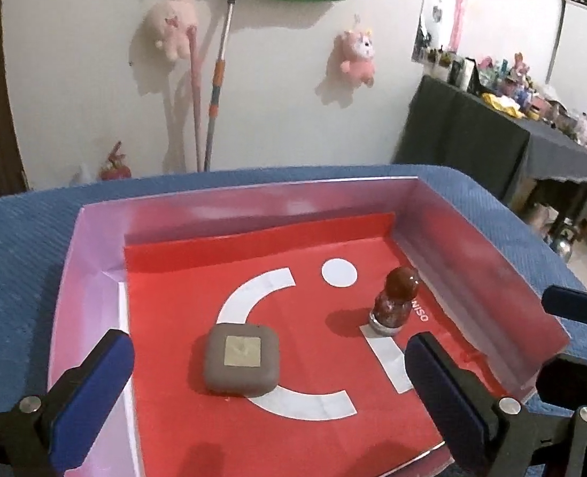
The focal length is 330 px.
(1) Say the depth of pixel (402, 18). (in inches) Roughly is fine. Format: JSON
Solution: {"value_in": 47}
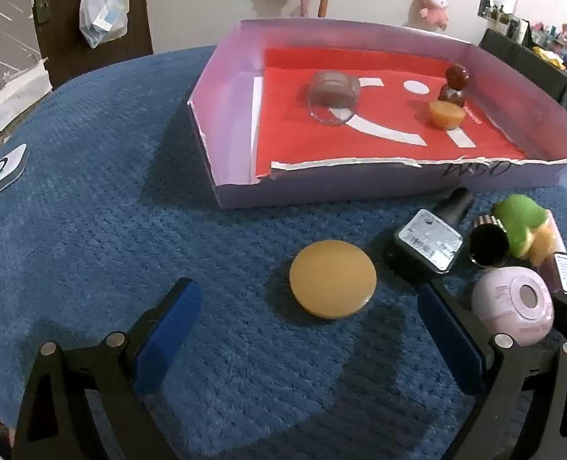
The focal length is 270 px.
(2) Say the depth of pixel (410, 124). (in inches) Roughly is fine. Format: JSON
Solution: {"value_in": 9}
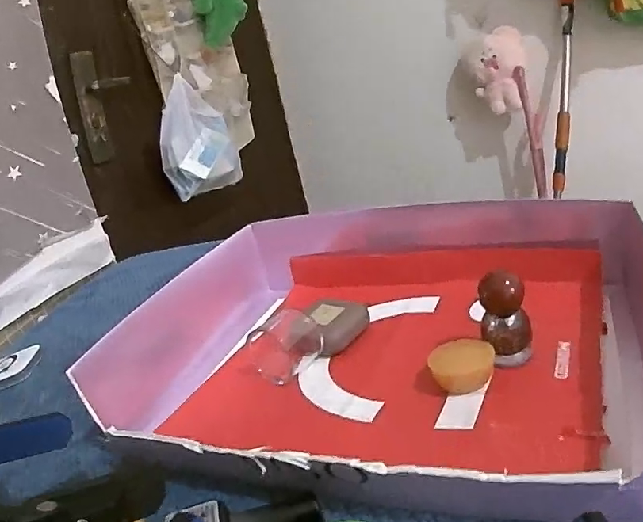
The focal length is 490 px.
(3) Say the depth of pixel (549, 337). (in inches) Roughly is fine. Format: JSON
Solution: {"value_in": 11}
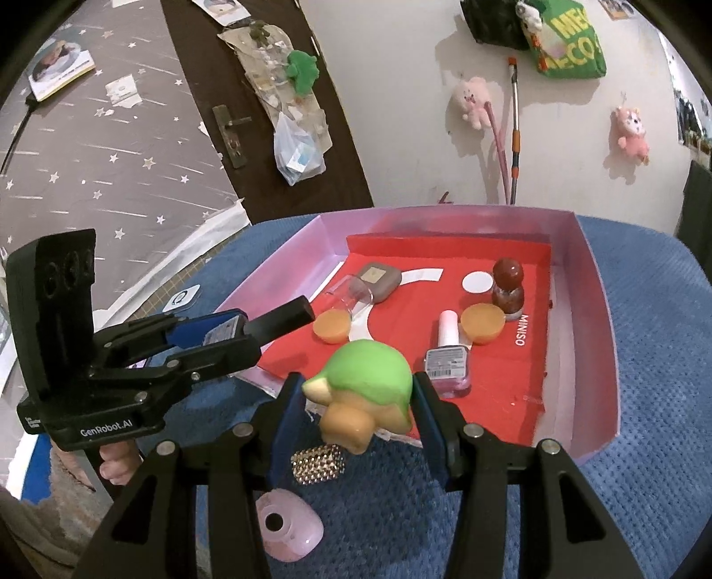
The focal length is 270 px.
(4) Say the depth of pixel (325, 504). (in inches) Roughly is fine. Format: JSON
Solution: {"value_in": 6}
